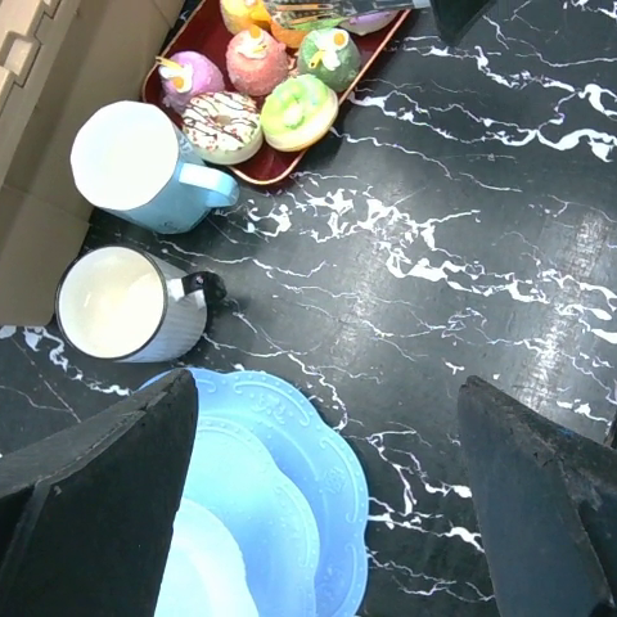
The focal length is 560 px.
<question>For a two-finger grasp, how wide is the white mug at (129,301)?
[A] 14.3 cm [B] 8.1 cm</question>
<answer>[B]</answer>
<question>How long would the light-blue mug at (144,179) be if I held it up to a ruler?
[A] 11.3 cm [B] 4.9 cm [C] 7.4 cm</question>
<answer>[A]</answer>
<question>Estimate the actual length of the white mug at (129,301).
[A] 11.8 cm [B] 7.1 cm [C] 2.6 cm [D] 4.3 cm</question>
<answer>[A]</answer>
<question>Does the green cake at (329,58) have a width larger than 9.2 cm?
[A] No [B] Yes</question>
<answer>[A]</answer>
